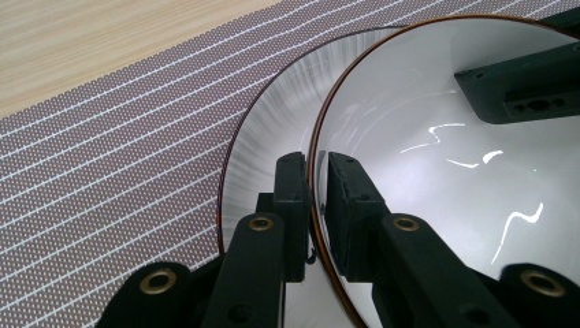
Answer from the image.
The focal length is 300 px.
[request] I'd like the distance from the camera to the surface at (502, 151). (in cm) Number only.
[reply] 13.7
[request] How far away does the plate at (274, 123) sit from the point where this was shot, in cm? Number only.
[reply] 14.3
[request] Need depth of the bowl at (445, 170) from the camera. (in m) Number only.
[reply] 0.139
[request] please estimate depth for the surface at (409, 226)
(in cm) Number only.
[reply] 6.8
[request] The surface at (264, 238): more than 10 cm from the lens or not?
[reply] No
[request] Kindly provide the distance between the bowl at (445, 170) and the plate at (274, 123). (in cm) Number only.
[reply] 8.4
